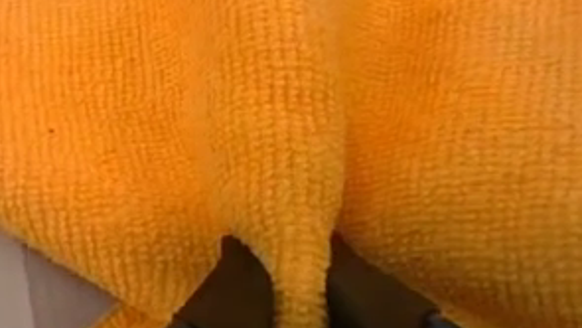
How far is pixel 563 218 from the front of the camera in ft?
0.32

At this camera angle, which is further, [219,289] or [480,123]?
[480,123]

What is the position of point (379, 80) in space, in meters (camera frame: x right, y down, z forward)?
(0.015, -0.015, 0.115)

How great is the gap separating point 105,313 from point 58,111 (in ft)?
0.12

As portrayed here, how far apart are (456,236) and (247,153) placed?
35mm

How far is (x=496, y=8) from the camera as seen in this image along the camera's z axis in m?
0.12

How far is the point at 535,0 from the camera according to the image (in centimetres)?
11.9

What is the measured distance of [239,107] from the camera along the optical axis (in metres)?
0.10

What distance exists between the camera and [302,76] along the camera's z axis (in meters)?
0.10

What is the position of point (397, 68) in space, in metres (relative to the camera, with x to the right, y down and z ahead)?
(0.018, -0.017, 0.115)

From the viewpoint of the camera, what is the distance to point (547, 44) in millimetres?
115

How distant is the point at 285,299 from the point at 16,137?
58 millimetres

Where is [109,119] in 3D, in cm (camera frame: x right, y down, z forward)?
(-3.2, -0.8, 11.1)

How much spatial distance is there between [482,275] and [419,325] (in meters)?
0.03

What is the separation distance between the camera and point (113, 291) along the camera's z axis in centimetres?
10.6

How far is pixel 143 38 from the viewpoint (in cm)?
11.6

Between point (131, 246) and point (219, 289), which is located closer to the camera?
point (219, 289)

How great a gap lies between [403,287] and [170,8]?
0.211ft

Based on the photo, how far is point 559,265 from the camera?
3.77 inches
